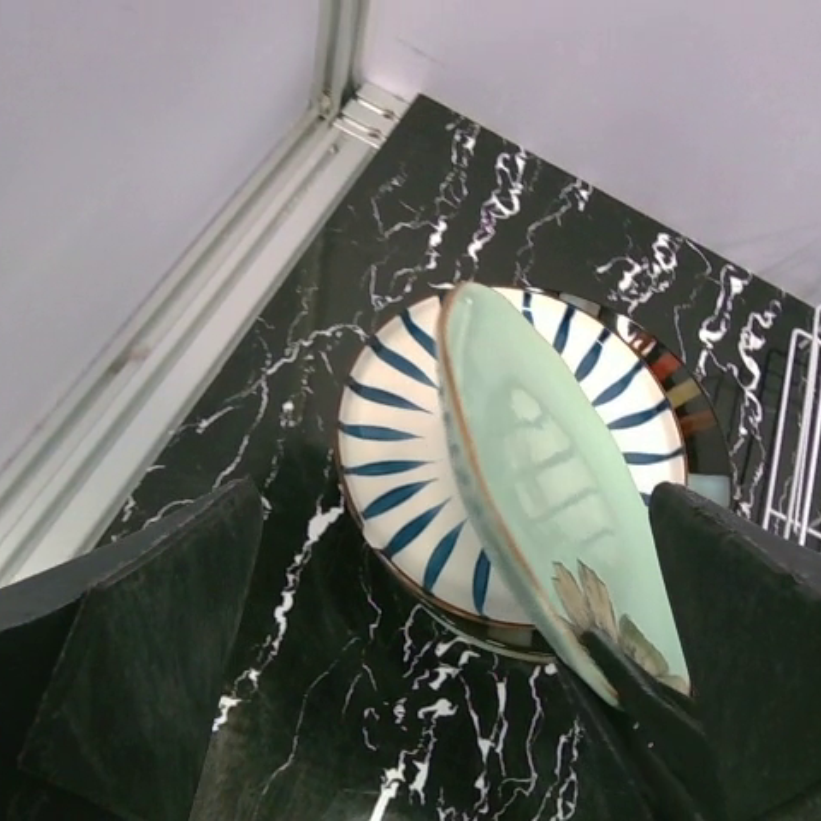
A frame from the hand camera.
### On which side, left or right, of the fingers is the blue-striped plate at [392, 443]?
left

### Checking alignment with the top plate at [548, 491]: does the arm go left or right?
right

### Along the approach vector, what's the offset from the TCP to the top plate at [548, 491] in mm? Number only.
66

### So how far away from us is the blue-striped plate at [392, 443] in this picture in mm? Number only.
360

